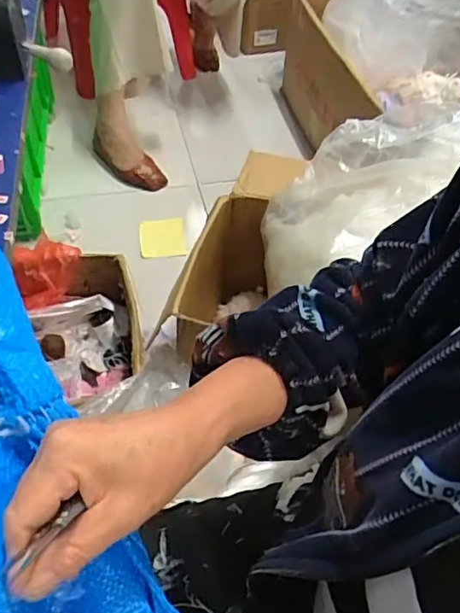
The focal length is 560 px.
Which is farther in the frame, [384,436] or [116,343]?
[116,343]

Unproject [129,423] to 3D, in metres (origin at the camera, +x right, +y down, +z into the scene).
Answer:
(-0.052, 0.060, 0.286)

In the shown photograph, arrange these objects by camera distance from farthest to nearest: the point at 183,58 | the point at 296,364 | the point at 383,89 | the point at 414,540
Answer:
the point at 183,58, the point at 383,89, the point at 296,364, the point at 414,540

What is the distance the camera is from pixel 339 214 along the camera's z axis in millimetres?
793

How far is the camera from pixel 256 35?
5.704 feet

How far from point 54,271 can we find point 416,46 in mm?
944

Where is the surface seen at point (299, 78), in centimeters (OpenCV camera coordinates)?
(19.0, -61.7, 152.8)

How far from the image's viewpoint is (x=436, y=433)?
0.269 m

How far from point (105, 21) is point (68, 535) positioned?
114.5 centimetres

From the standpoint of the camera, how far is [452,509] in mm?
248

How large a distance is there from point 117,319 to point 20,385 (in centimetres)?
56.3

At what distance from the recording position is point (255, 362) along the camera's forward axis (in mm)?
352

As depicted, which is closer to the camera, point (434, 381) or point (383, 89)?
point (434, 381)

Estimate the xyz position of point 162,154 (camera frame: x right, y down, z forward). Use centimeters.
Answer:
(-16.9, -38.2, 141.2)

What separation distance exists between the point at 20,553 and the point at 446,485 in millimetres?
199

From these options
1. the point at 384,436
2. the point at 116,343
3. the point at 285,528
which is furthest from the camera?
the point at 116,343

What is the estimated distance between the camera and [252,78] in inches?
65.56

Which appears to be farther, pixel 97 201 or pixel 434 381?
pixel 97 201

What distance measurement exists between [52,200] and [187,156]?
1.205 ft

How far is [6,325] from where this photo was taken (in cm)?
35.0

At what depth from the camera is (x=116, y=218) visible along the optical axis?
1.291 m

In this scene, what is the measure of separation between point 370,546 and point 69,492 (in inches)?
6.05

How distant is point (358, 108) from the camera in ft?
5.267
